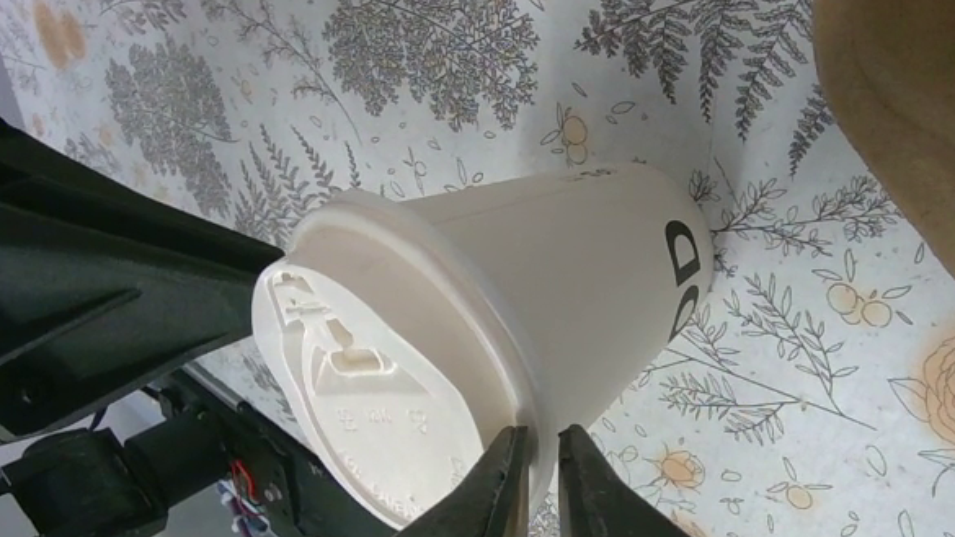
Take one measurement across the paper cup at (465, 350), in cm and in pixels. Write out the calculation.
True span ≈ 11.6 cm
Edges: (272, 369), (680, 329)
Span in the image = √((680 - 272)² + (369 - 329)²) = 410 px
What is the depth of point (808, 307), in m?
0.217
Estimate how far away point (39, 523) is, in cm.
45.4
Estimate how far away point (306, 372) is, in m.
0.181
